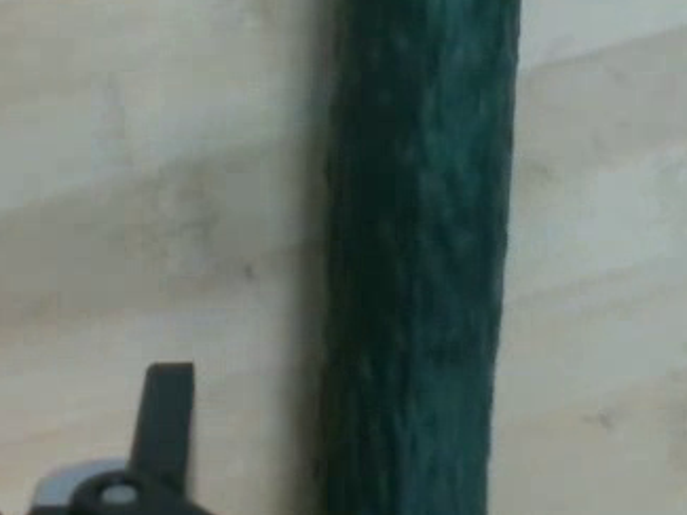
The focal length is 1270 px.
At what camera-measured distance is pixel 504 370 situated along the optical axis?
285 mm

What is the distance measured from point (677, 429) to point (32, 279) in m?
0.144

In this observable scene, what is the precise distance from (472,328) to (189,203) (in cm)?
7.0

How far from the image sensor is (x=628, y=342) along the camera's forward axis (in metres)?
0.288

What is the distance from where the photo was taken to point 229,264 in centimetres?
28.2

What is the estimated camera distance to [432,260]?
254mm

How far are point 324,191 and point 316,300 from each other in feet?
0.081

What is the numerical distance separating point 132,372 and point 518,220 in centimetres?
9.2

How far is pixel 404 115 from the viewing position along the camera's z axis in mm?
257

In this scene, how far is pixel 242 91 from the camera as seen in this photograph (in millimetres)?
286

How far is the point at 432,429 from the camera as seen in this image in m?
0.255

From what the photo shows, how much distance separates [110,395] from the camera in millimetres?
278

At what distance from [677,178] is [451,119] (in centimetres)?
6.5

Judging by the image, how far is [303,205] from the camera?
28.5 centimetres

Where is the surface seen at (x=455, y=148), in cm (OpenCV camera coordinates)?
(2.2, -2.2, 25.6)

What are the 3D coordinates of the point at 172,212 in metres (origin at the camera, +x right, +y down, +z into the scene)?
(-0.038, -0.010, 0.282)

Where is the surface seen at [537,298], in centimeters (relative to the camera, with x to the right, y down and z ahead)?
(4.3, 0.9, 28.7)

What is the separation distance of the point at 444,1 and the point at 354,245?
0.053m
